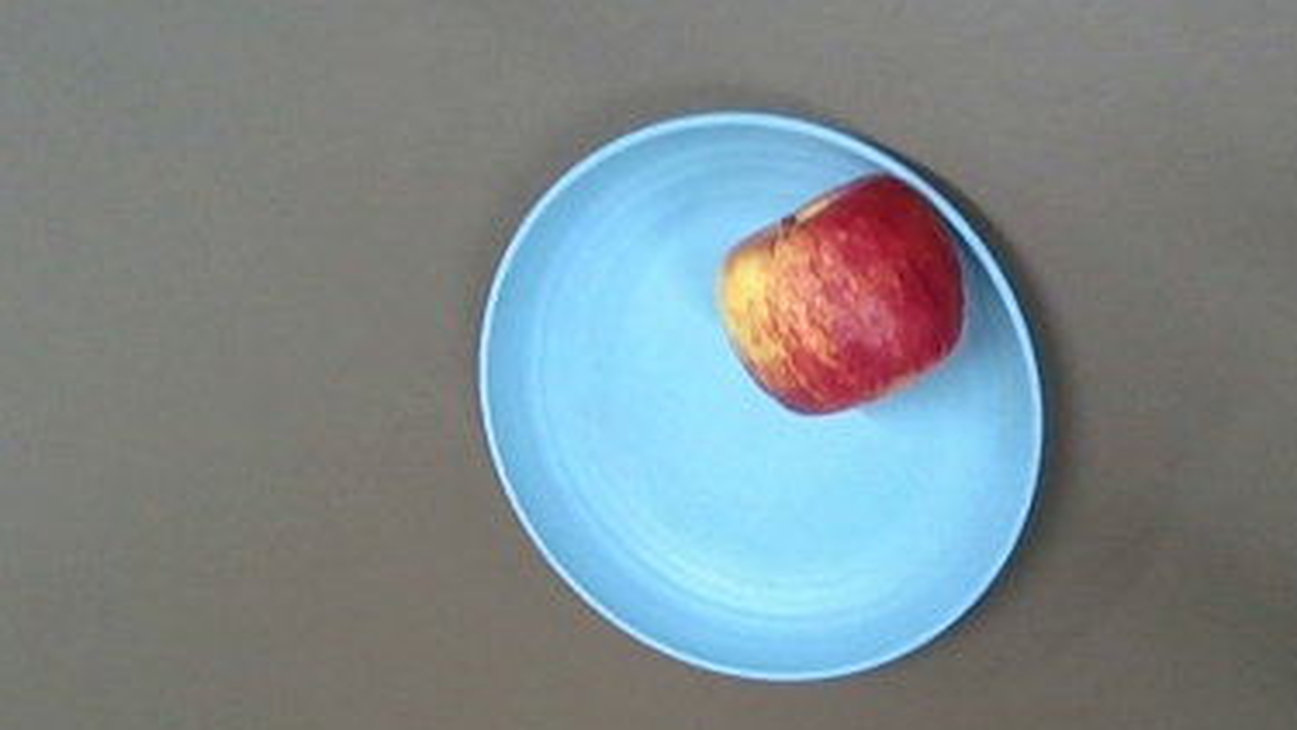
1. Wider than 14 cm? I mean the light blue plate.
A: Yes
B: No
A
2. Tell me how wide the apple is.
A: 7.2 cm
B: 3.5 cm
A
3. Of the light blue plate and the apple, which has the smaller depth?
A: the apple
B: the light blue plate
A
